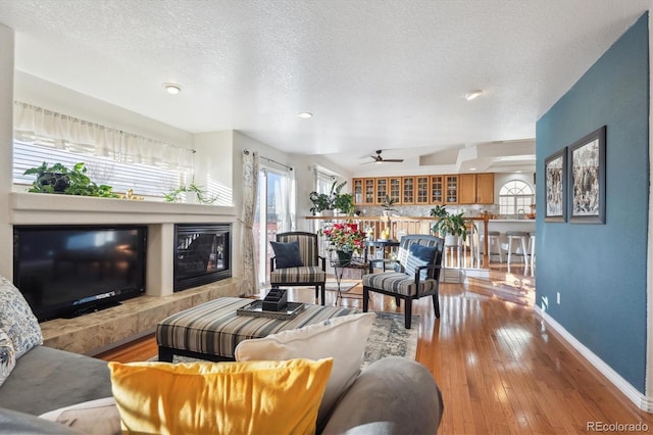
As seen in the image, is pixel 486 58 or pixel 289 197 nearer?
pixel 486 58

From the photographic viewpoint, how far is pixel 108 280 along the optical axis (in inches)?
117

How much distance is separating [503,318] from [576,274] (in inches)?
40.2

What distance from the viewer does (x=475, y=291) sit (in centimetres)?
478

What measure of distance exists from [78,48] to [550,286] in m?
4.87

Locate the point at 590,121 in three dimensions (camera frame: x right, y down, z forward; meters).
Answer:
(2.18, -0.80, 2.58)

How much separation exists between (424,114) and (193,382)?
12.1 feet

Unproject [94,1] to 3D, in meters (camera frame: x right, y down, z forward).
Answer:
(-1.35, -1.25, 1.81)

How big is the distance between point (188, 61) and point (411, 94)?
6.67 ft

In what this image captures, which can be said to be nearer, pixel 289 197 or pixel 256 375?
pixel 256 375

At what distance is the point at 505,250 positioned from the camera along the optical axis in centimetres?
738

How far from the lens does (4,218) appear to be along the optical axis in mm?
2131

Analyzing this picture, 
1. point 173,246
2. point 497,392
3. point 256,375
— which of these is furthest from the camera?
point 173,246

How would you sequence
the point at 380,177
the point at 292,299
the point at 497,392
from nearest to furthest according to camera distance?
1. the point at 497,392
2. the point at 292,299
3. the point at 380,177

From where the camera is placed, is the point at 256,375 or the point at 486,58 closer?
the point at 256,375

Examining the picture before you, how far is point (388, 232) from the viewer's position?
230 inches

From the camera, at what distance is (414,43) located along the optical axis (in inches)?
86.4

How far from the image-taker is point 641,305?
76.7 inches

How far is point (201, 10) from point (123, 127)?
2242 millimetres

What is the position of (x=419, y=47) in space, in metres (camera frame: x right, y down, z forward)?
(0.67, -1.22, 2.24)

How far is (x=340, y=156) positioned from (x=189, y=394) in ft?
22.7

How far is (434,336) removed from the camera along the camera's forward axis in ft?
9.88

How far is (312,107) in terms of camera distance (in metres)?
3.46
